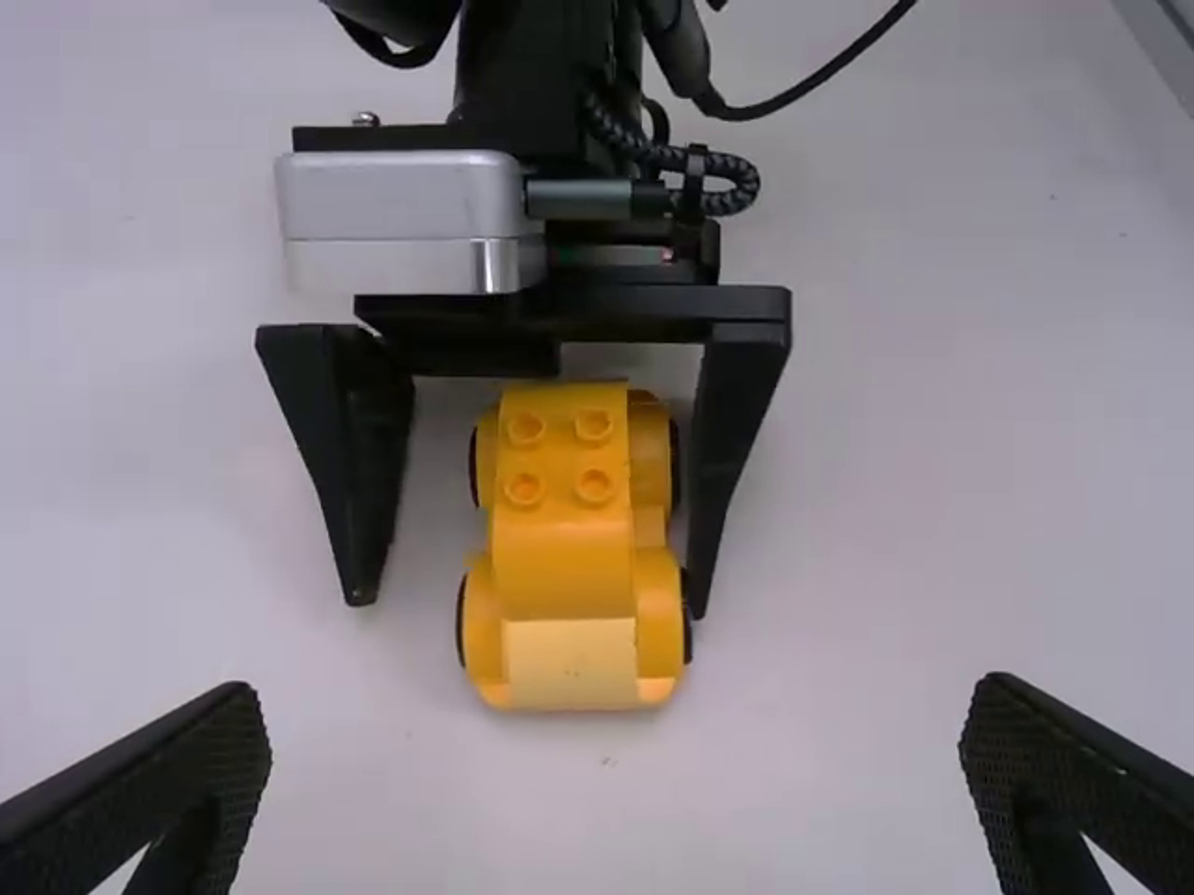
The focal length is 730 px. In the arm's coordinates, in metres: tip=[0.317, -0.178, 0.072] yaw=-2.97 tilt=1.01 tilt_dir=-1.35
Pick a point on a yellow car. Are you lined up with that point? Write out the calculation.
Yellow car: pixel (566, 560)
Going straight down, the gripper lands at: (654, 807)
Error right in the picture ≈ -0.017 m
Error up in the picture ≈ 0.049 m
Picture right, in the arm's axes = (cos(yaw), sin(yaw)) = (cos(-2.97), sin(-2.97)) = (-0.985, -0.171)
Picture up, in the arm's axes = (-sin(yaw), cos(yaw)) = (0.171, -0.985)
Move = error right · picture right + error up · picture up = -0.017 · (-0.985, -0.171) + 0.049 · (0.171, -0.985) = (0.025, -0.045) m
Goal = tip + move = (0.317, -0.178) + (0.025, -0.045) = (0.342, -0.223) m
Length of the move = √(0.025² + (-0.045)²) = 0.051 m
Lined up (within 0.02 m)? 0.051 ≥ 0.02, so no
